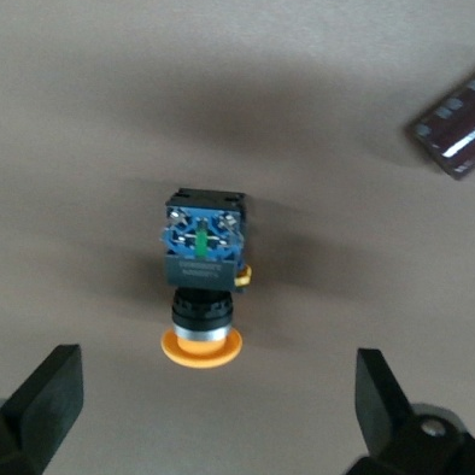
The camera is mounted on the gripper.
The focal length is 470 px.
### From the camera's viewpoint, is the yellow button to the left of the gripper?
Yep

### Does a forward move of 4.3 inches take the gripper's fingertips past the yellow button?
Yep

### In the photo, which way is toward the yellow button for the gripper, vertically speaking?
Up

